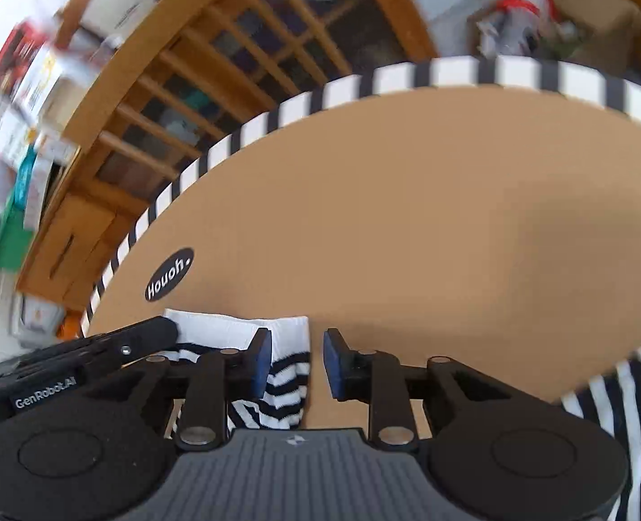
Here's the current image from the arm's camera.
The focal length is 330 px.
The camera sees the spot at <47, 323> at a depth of 84.5 cm.
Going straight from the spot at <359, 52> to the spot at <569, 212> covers 66.7 cm.
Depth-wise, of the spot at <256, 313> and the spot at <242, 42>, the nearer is the spot at <256, 313>.
